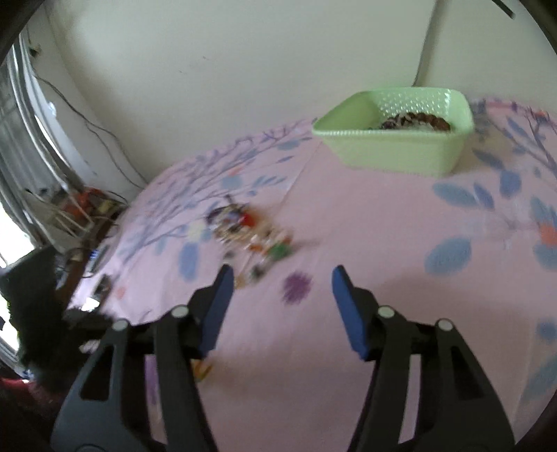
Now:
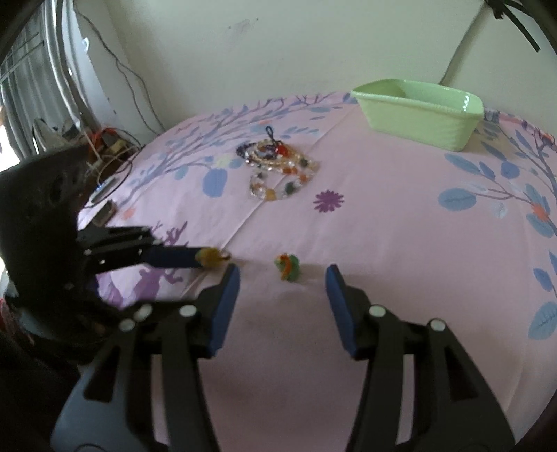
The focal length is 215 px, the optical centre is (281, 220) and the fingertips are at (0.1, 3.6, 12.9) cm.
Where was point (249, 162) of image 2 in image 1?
[216, 236]
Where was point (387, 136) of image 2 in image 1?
[363, 173]
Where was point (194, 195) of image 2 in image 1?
[173, 278]
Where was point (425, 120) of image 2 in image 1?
[404, 149]
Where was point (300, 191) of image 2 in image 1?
[268, 273]
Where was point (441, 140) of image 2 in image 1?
[426, 166]
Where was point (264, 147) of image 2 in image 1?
[228, 218]
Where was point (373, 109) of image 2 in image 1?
[342, 145]
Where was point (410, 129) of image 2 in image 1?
[389, 161]
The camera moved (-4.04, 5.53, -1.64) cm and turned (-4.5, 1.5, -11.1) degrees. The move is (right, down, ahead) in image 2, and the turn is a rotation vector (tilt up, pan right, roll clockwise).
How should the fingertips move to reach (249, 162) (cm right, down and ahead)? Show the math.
In image 1: (216, 236)
Lens distortion: small
With the camera's turn undone = (216, 236) rotated by (4.5, -1.5, 11.1) degrees = (210, 206)
Shift in y = 206 - 162 = 44 px
Pixels from centre = 206 - 220 = -14 px
Depth = (focal length · move down - pixels from centre · move ahead) / shift = (215 · 5.53 - (-14) · (-1.64)) / 44 = (1188.95 - 22.96) / 44 = 1165.99 / 44 = 26.5 cm
Right of the camera ≈ -4.0 cm
Down from the camera ≈ -7.4 cm
Offset = (right, down, depth) - fingertips = (-4.0, -7.4, 26.5) - (0.1, 3.6, 12.9) = (-4.1, -11.0, 13.6) cm
Between the fingers? no
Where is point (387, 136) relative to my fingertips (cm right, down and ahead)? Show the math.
In image 1: (363, 173)
Lens distortion: too large to triangulate
Estimated depth ≈ 22.9 cm
Right of the camera ≈ 13.2 cm
Down from the camera ≈ -10.5 cm
Offset = (right, down, depth) - fingertips = (13.2, -10.5, 22.9) - (0.1, 3.6, 12.9) = (13.1, -14.1, 10.0) cm
Between the fingers? no
